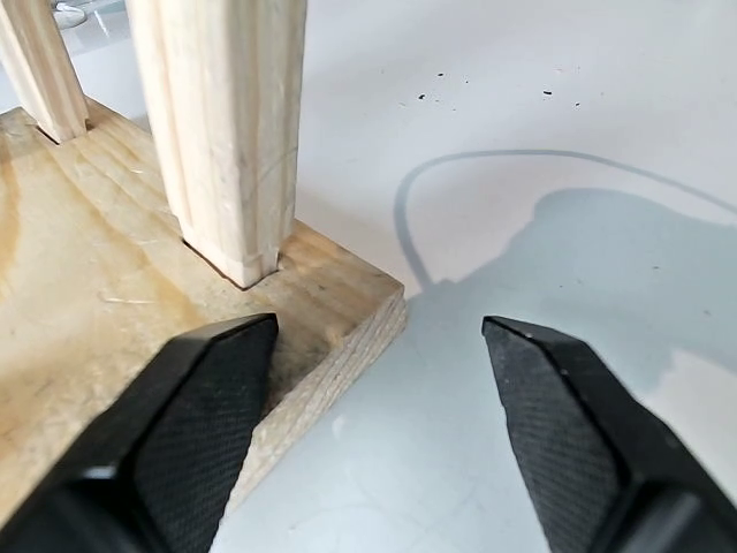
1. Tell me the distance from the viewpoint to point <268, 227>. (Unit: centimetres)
around 10.3 centimetres
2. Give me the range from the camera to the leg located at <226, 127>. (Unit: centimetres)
around 7.7 centimetres
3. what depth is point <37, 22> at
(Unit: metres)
around 0.142 metres
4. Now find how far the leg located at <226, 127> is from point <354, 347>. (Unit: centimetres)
around 6.5 centimetres
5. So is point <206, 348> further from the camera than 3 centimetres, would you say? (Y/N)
Y
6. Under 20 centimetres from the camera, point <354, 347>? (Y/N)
Y
